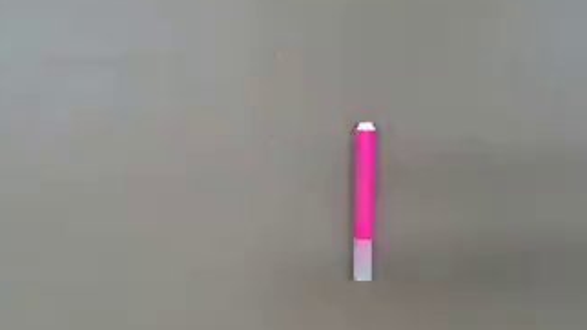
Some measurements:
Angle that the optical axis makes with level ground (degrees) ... 84
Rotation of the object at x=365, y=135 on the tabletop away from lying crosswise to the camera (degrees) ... 89
